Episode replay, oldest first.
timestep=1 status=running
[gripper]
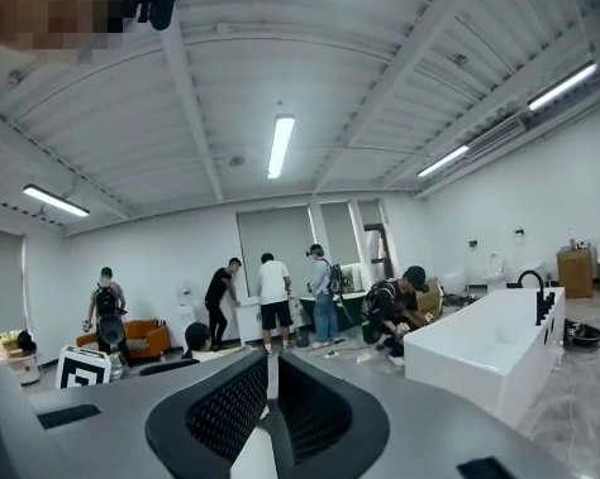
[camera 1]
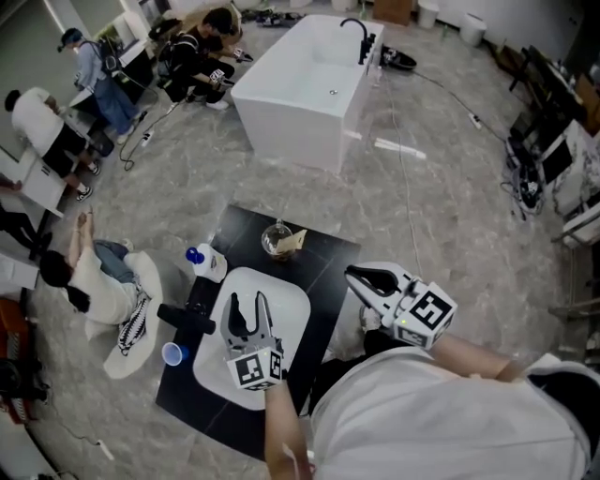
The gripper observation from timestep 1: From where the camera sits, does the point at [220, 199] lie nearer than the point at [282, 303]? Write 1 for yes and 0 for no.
0
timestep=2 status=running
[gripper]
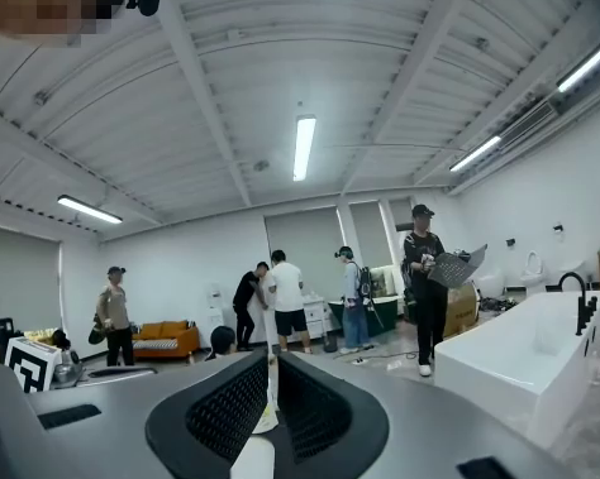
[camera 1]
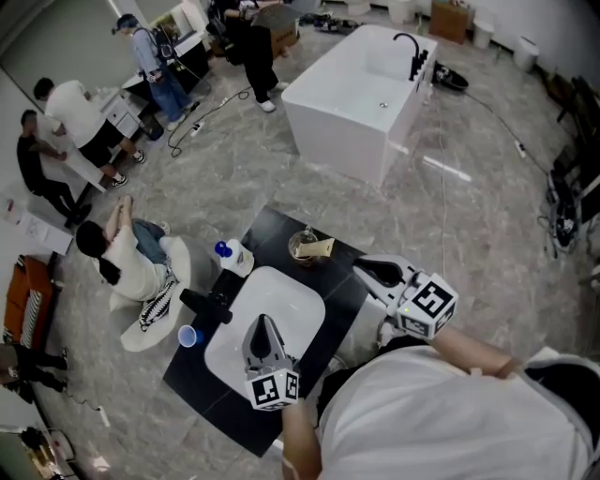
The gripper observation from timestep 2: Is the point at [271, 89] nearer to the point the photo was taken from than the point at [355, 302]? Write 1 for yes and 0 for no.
1
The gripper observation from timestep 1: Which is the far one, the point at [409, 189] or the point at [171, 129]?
The point at [409, 189], by depth.
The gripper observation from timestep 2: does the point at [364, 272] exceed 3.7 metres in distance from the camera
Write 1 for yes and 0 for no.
0
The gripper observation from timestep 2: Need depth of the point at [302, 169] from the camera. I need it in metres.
2.49 metres or so.
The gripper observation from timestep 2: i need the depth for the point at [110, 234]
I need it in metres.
3.08 metres or so.
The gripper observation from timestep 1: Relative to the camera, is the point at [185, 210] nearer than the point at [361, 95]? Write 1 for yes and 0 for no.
0
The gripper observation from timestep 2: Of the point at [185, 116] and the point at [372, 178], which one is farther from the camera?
Looks like the point at [372, 178].
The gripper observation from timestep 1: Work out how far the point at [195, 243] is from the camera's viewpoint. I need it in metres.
Around 3.25 metres.
